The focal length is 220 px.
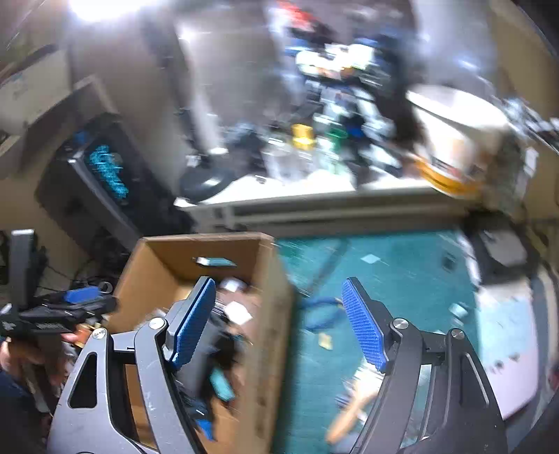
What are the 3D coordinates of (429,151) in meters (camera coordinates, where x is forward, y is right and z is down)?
(0.272, 0.247, -0.120)

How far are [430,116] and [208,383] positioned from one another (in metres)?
0.53

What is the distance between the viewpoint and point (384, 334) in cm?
6.7

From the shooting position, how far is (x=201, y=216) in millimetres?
545

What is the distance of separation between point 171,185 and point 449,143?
630mm

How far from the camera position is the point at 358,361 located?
272mm

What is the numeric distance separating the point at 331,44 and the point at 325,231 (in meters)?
0.37

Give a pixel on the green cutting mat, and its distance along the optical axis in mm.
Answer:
(402,279), 342 mm

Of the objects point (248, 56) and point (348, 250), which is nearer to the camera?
point (248, 56)

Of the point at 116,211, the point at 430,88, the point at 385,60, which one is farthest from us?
the point at 116,211

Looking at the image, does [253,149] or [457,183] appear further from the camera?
[253,149]

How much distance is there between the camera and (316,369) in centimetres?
28.2

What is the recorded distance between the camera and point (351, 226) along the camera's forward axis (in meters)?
0.45

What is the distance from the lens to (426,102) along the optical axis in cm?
21.4

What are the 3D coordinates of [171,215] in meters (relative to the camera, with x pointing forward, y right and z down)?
(0.504, -0.272, -0.023)

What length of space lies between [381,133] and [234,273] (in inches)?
14.05

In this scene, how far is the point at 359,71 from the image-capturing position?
0.23 meters

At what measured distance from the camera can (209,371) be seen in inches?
10.56
